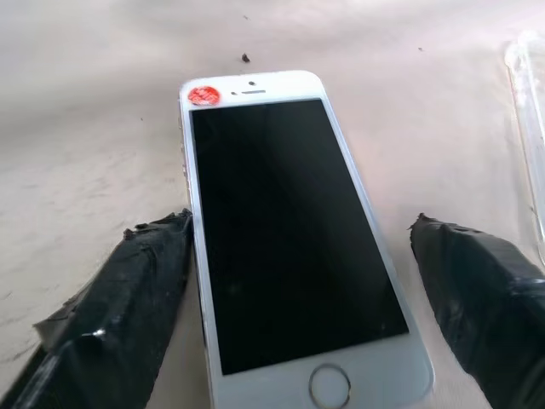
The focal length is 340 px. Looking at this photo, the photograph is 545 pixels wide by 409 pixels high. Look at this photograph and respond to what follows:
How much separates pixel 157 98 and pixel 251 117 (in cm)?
4.3

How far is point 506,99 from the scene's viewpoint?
0.477ft

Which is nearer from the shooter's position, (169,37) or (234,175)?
(234,175)

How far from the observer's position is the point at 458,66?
0.154 meters

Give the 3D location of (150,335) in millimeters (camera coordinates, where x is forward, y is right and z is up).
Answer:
(70, -25, -27)

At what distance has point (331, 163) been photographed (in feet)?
0.366

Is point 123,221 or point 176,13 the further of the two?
point 176,13

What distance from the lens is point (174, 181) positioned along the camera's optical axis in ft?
0.388

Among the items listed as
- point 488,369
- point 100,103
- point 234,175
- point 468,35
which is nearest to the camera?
point 488,369

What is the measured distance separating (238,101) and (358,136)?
4.9cm

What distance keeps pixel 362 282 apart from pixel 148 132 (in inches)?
3.65

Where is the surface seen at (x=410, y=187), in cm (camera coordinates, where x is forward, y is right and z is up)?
(12.2, 5.2, 0.6)

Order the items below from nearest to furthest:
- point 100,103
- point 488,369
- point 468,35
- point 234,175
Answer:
point 488,369 < point 234,175 < point 100,103 < point 468,35

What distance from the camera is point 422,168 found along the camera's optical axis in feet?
0.414

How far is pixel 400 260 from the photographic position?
0.110m

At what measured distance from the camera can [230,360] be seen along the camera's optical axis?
0.254 feet

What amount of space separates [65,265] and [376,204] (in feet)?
0.338

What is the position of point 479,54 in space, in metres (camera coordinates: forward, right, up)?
(0.158, 0.101, 0.071)

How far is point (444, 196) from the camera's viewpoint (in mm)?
121

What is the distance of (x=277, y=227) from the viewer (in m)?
0.095

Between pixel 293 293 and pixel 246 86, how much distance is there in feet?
0.267

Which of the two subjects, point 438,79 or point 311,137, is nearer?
point 311,137
